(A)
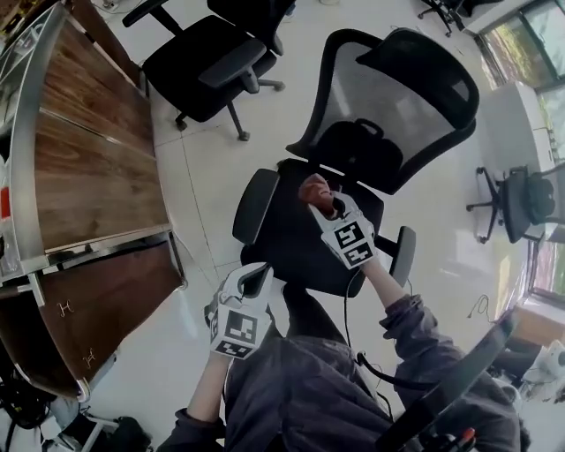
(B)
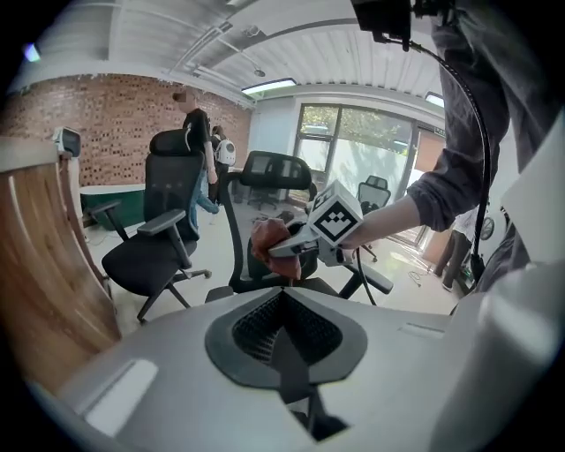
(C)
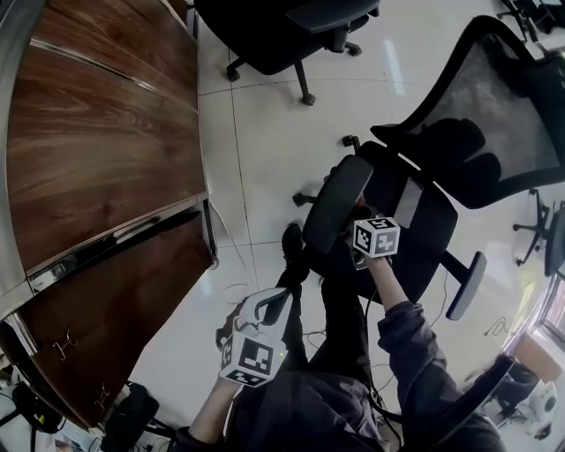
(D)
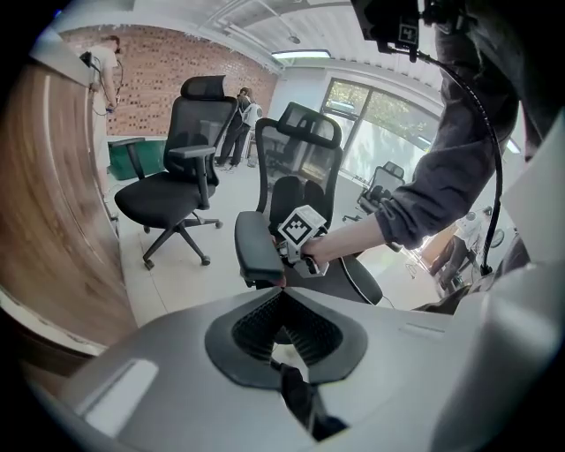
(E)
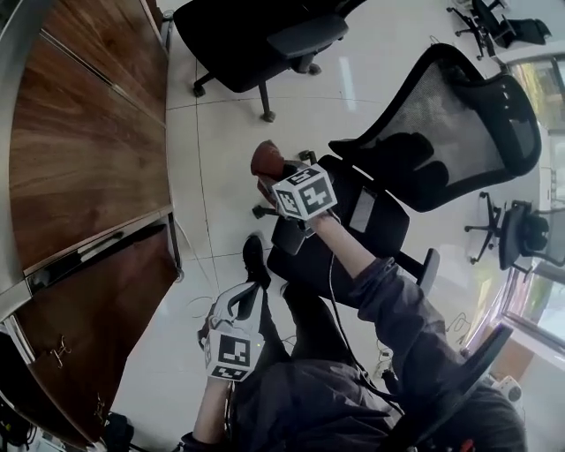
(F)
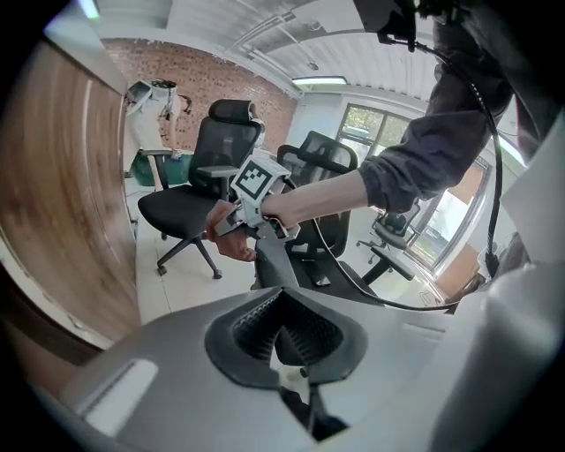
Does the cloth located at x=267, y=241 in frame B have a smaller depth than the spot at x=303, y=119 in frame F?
Yep.
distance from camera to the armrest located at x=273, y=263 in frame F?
0.29m.
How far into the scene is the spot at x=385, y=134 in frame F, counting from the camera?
2.27m.
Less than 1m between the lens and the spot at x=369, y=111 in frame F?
Nope.
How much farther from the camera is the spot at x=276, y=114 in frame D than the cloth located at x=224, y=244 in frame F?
2.71m.
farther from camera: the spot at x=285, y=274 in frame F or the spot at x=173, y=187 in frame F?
The spot at x=173, y=187 in frame F.
